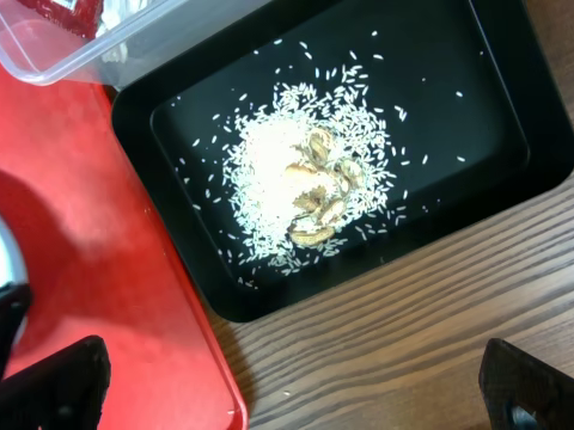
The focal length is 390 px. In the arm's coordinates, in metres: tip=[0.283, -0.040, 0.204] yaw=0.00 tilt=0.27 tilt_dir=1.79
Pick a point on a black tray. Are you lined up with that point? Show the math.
Black tray: pixel (456, 42)
Spot straight below the gripper: (311, 215)
Gap right in the image ≈ 0.100 m
Gap up in the image ≈ 0.124 m
Image right, in the arm's axes = (cos(yaw), sin(yaw)) = (cos(0.00), sin(0.00)) = (1.000, 0.000)
Image up, in the arm's axes = (-sin(yaw), cos(yaw)) = (0.000, 1.000)
Move = gap right * image right + gap up * image up = 0.100 * (1.000, 0.000) + 0.124 * (0.000, 1.000) = (0.100, 0.124) m
Target = tip + move = (0.283, -0.040) + (0.100, 0.124) = (0.383, 0.084) m
Length of the move = sqrt(0.100^2 + 0.124^2) = 0.159 m
Lined up (within 0.02 m)? 0.159 >= 0.02, so no
